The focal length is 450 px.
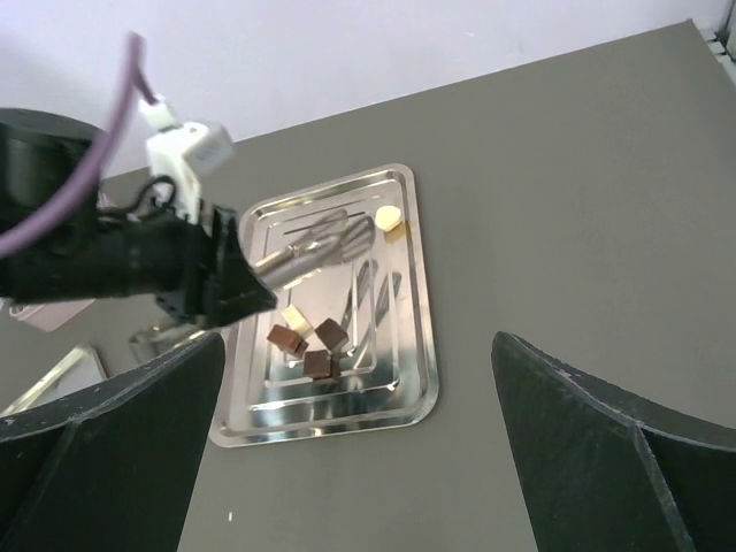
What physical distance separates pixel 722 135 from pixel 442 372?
0.389 meters

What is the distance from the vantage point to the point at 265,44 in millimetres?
639

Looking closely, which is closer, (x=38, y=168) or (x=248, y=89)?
(x=38, y=168)

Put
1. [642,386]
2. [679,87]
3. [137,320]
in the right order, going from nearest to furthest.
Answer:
[642,386], [679,87], [137,320]

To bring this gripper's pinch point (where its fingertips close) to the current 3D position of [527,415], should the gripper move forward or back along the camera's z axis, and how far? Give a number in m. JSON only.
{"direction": "back", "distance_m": 0.032}

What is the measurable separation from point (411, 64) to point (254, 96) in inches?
9.81

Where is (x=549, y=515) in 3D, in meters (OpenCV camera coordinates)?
(0.042, 0.055, 0.104)

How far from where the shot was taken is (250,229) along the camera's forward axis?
0.645 metres

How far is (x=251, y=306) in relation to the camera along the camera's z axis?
40.1 centimetres

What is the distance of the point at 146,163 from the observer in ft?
2.764

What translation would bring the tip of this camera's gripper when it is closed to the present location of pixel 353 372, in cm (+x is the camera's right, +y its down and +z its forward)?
(-1.1, 7.7, 32.5)

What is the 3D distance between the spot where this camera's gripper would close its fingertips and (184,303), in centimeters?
23.8

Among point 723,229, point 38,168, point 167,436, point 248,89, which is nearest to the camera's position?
point 167,436

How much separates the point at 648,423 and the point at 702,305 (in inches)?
15.70

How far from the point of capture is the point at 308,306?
54.1 centimetres

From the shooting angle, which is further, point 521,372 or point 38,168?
point 38,168

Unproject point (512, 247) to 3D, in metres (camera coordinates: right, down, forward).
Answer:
(0.156, -0.035, 0.487)

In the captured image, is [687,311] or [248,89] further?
[248,89]

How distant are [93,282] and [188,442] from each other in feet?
0.744

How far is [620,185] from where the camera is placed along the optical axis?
0.481 meters

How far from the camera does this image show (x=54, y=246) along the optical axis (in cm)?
27.0

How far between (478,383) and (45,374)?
607mm

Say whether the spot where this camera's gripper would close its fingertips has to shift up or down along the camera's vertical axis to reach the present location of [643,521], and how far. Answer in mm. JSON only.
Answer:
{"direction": "down", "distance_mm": 18}

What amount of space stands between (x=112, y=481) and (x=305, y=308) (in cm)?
45.9

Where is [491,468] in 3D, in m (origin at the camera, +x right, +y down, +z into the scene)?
(0.105, 0.160, 0.381)

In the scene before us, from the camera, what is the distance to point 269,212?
0.654m

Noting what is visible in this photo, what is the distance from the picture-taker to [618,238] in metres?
0.450
